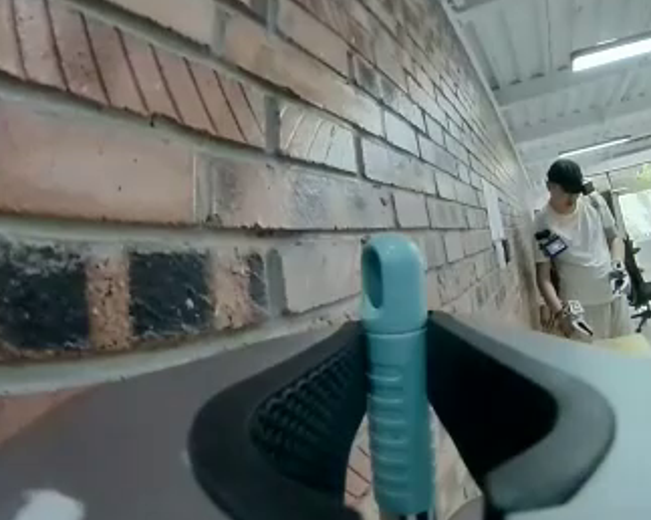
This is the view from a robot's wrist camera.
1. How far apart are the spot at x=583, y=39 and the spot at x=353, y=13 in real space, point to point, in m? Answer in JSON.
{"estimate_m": 2.894}
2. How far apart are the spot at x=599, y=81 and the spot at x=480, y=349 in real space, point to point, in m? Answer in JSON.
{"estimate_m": 4.195}
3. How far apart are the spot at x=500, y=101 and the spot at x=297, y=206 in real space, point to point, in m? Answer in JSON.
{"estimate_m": 3.262}
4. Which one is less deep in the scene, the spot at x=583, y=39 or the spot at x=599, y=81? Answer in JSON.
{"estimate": "spot at x=583, y=39"}
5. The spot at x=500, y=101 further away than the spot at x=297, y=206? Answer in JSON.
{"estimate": true}
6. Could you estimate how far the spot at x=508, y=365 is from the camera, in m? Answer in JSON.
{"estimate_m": 0.067}
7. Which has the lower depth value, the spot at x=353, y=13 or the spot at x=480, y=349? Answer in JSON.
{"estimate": "spot at x=480, y=349"}
